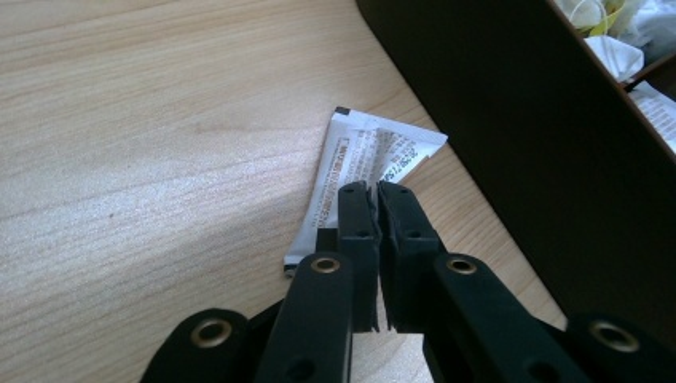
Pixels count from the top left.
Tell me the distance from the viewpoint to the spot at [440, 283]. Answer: About 0.066 m.
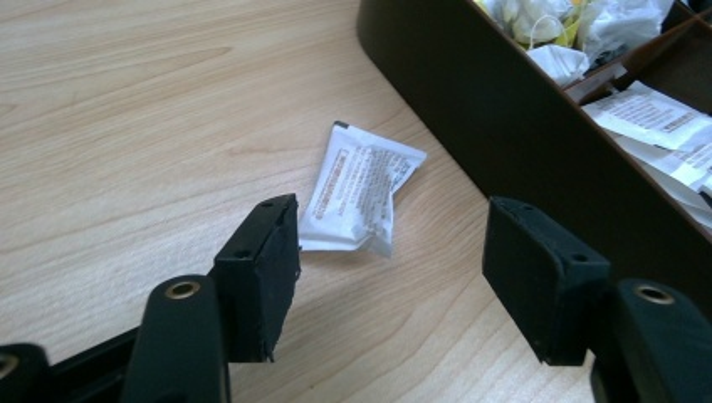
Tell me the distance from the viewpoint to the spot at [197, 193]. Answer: About 0.147 m.
